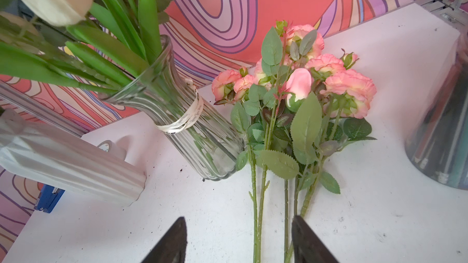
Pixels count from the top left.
Which of the white vase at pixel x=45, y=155 and the green leaf at pixel x=282, y=164 has the smaller distance to the fingertips? Answer in JSON.

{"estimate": "green leaf"}

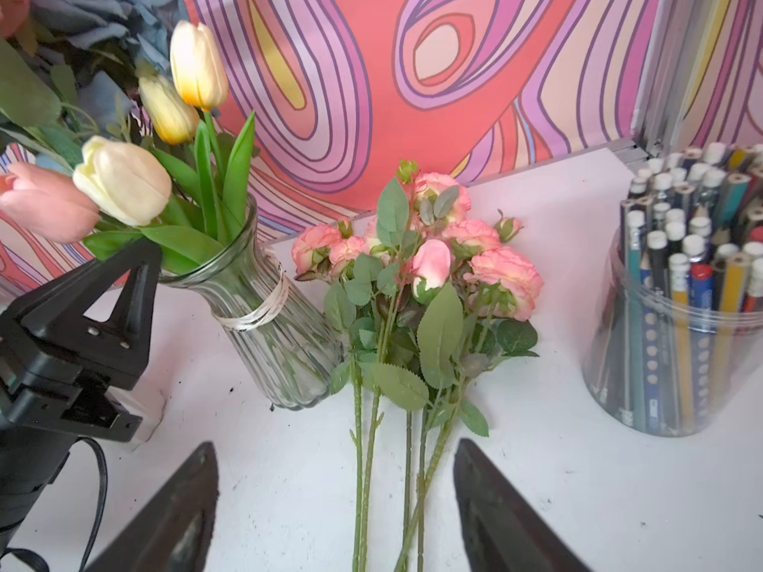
Which of the tulip at pixel x=122, y=177 and the green leaf at pixel x=18, y=93 has the smaller distance to the fingertips? Answer in JSON.

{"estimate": "tulip"}

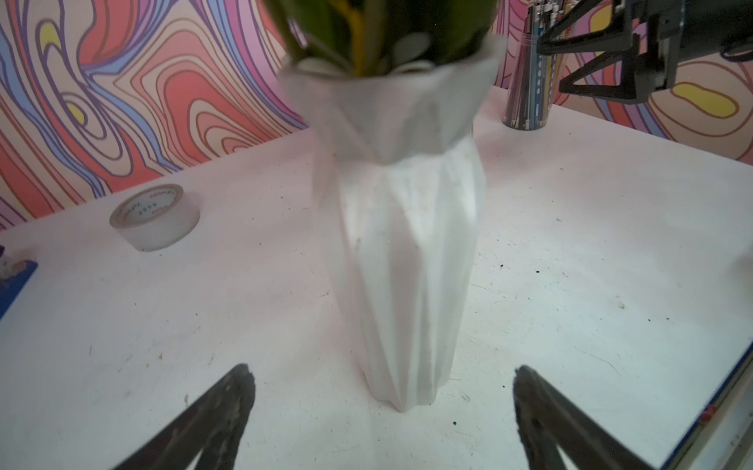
Which of the tape roll and the white vase has the smaller distance to the fingertips? Answer in JSON.

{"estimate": "white vase"}

